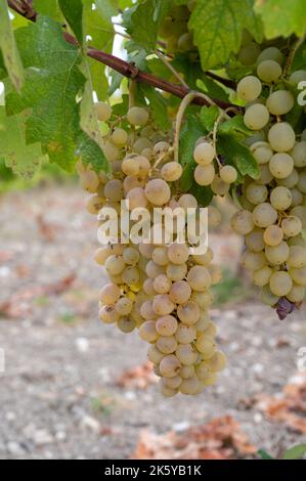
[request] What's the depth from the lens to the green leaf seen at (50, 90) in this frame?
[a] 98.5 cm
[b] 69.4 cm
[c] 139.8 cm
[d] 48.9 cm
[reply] [b]
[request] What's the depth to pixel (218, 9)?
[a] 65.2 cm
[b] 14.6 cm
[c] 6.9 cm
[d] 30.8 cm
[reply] [a]
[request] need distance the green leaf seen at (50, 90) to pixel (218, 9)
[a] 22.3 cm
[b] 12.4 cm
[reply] [b]
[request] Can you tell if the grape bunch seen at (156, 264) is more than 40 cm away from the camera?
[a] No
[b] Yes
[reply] [b]
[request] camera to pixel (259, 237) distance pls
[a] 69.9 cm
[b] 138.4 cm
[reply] [a]
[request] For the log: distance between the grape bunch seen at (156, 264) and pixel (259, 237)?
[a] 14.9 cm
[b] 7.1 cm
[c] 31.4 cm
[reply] [b]
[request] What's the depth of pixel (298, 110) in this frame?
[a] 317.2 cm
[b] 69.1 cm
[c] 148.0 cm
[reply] [b]
